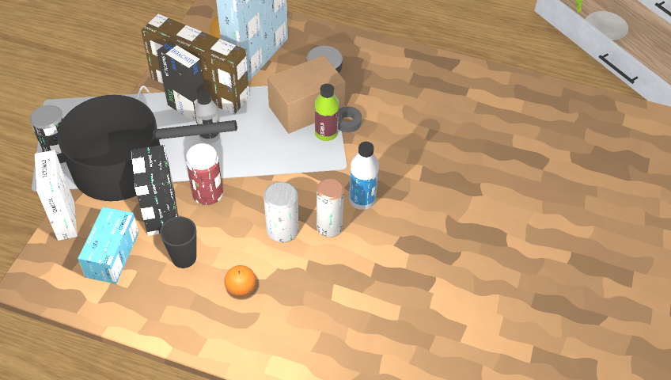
Tell me the distance from the viewpoint to the bottle seen at 326,113. Give it in m. Leave out the unit.
1.80
Is the camera more than 3 metres away from the can seen at 47,128? (Y/N)
N
Say which is nearer to the lens: the pot seen at 112,142 or the spot at pixel 56,200.
spot at pixel 56,200
quick check: the spot at pixel 310,31 or the spot at pixel 387,184 closer to cam?
spot at pixel 387,184
